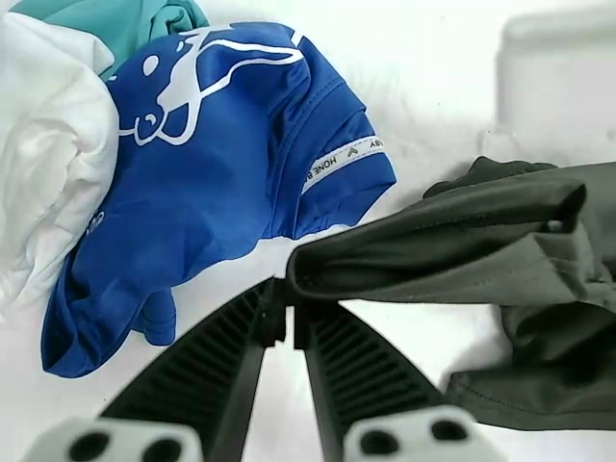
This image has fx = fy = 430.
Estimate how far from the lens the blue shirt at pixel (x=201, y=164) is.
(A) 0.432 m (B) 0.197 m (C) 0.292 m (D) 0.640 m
B
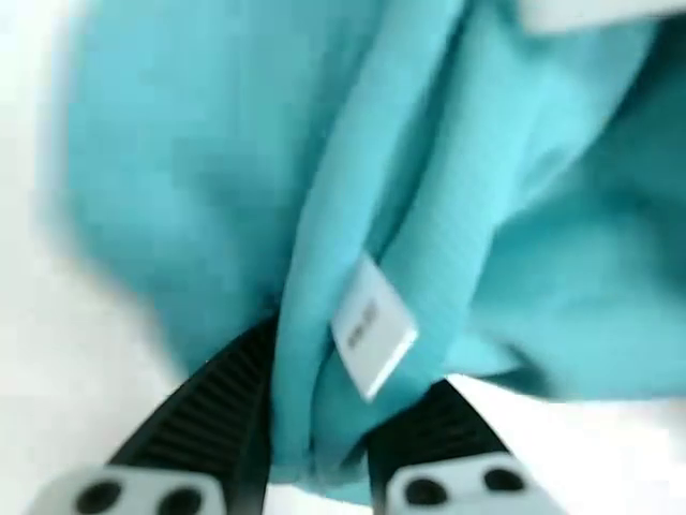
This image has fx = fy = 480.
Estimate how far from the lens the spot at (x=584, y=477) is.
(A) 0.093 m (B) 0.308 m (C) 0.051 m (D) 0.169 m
D
